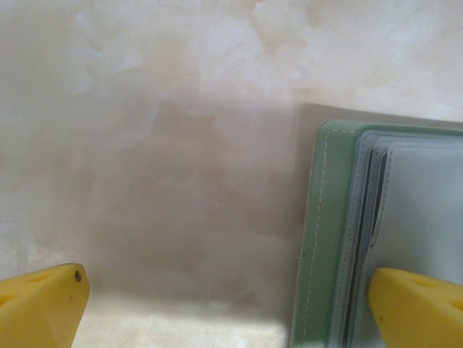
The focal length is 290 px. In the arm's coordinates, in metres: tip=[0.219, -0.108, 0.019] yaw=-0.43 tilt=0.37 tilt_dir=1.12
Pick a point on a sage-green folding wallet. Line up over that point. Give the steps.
Sage-green folding wallet: pixel (323, 251)
Spot straight below the gripper: (228, 267)
Gap right in the image ≈ 0.031 m
Gap up in the image ≈ 0.010 m
Image right, in the arm's axes = (cos(yaw), sin(yaw)) = (cos(-0.43), sin(-0.43)) = (0.909, -0.417)
Image up, in the arm's axes = (-sin(yaw), cos(yaw)) = (0.417, 0.909)
Move = gap right × image right + gap up × image up = 0.031 × (0.909, -0.417) + 0.010 × (0.417, 0.909) = (0.032, -0.004) m
Goal = tip + move = (0.219, -0.108) + (0.032, -0.004) = (0.251, -0.112) m
Length of the move = √(0.032² + (-0.004)²) = 0.032 m
Lined up already (within 0.02 m)? 0.032 ≥ 0.02, so no
